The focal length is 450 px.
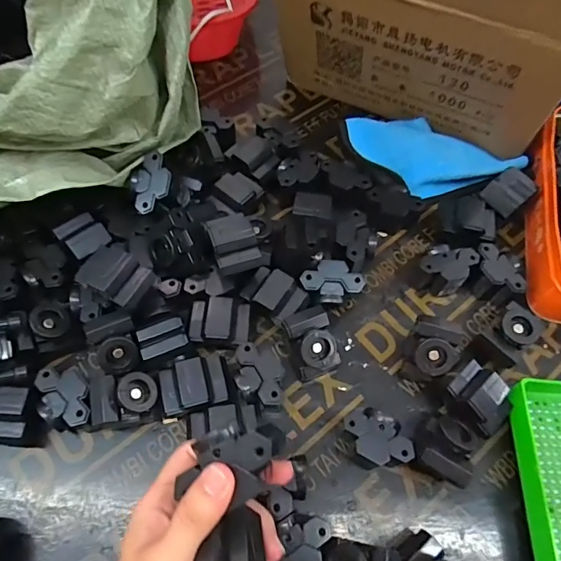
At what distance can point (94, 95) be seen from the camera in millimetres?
352

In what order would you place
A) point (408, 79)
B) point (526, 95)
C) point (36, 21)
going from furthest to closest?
point (408, 79) → point (526, 95) → point (36, 21)

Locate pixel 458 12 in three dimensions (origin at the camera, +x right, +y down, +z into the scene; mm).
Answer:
(147, -221, 375)

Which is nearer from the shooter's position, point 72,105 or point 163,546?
point 163,546

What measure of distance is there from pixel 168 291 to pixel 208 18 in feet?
1.087

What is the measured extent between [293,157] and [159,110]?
14.6 cm

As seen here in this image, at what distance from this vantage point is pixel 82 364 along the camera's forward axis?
0.408 m

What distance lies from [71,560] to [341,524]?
205mm

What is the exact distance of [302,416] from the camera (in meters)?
0.394

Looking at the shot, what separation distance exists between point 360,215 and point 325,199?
0.041 metres

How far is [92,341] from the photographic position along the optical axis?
14.96 inches

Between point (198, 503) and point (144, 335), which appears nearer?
point (198, 503)

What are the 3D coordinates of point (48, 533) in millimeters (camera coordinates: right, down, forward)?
(-178, 193, 347)

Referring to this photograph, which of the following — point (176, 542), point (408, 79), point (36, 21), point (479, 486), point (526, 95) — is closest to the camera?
point (176, 542)

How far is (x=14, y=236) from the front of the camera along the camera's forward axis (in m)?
0.420

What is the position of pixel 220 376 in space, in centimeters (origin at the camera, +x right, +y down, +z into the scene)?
(-5.0, 8.1, 38.1)

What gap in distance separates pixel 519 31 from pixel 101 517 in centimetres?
50.8

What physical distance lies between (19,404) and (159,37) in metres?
0.333

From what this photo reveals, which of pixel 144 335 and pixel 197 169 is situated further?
pixel 197 169

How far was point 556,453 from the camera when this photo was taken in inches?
14.91

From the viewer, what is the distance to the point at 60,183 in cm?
37.6

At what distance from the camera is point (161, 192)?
0.408 m

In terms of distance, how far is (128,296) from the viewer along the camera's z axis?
36.9cm
